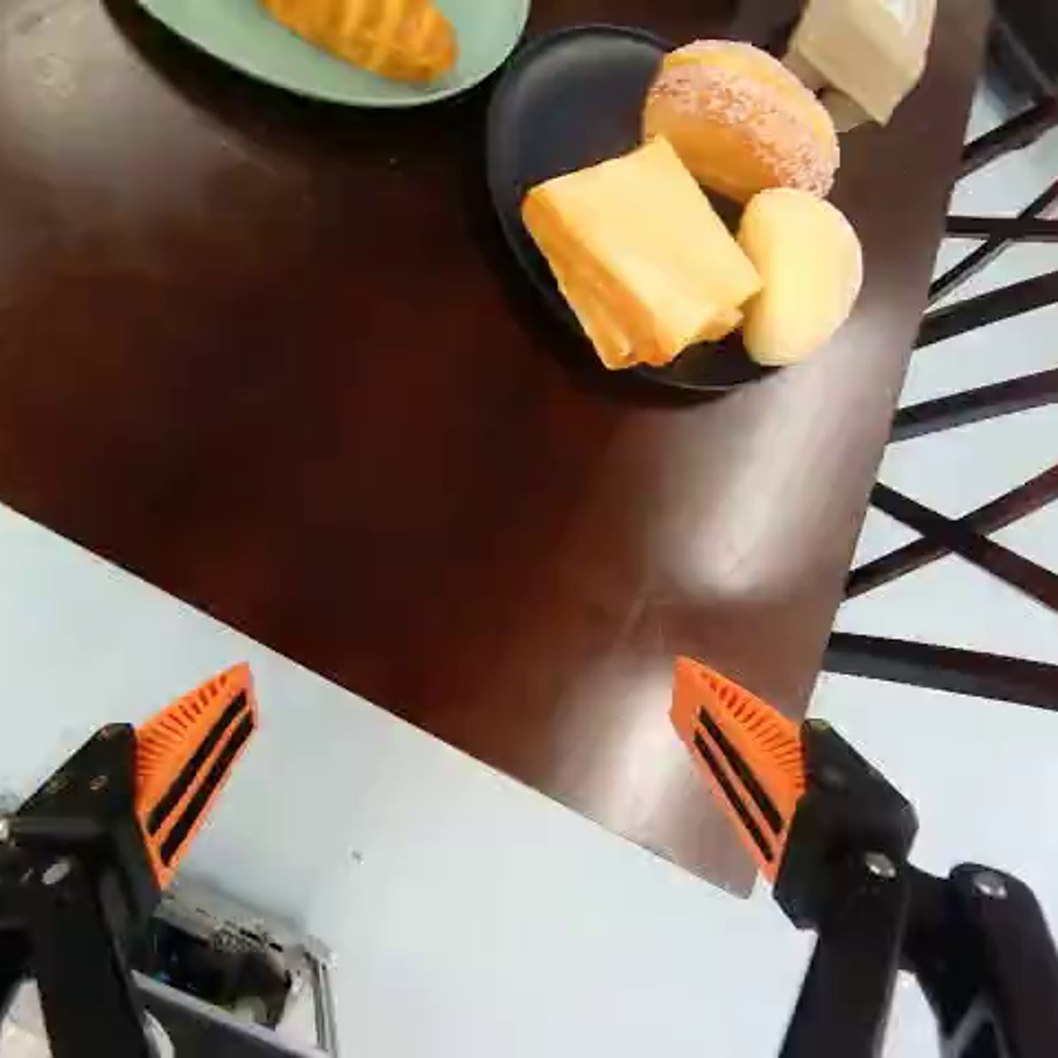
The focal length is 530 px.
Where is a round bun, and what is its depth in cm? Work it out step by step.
Position in the image: (748, 131)
Edge pixels: (657, 80), (834, 168)
Size in pixels = sqrt((834 - 657)**2 + (168 - 80)**2) = 198 px
Actual size ~ 12.8 cm
Depth = focal length * actual size / size in pixels = 530 * 12.8 / 198 = 34.3 cm
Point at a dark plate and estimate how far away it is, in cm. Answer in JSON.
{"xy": [567, 100], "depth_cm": 33.0}
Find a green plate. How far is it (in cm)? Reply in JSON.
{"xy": [234, 31], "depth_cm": 26.3}
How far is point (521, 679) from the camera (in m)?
0.271
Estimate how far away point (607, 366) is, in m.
0.293
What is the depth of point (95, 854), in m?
0.107
